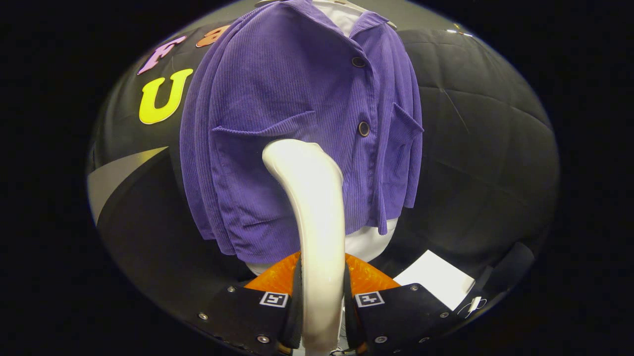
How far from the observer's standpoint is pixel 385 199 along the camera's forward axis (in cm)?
26.6

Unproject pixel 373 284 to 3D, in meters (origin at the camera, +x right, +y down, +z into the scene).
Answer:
(0.032, 0.070, 0.077)

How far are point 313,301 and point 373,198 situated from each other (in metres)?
0.180

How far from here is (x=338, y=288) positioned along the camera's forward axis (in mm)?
89

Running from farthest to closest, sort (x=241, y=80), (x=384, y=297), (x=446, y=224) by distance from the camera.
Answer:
(x=446, y=224) > (x=241, y=80) > (x=384, y=297)

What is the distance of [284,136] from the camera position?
16.7cm

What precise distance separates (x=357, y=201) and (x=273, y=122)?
15.9 cm

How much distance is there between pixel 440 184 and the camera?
55.2cm

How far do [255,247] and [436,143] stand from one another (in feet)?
2.388

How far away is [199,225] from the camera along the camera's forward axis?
17.5 centimetres

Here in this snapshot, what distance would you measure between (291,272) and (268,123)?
168mm

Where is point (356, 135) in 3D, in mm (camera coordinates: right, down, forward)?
(45, -72, 198)

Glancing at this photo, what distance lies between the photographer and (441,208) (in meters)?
0.554

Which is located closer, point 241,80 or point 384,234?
point 241,80

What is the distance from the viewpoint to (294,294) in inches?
2.76

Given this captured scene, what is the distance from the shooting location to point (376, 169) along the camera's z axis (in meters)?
0.218

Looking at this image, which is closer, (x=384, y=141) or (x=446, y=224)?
(x=384, y=141)

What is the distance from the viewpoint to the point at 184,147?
5.60 inches

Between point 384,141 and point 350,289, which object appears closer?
point 350,289

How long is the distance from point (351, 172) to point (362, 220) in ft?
0.283

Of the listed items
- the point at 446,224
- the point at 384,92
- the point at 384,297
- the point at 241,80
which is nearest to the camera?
the point at 384,297

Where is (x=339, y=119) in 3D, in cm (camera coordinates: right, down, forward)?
(2.3, -9.5, 18.9)

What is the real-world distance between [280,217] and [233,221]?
0.061 m
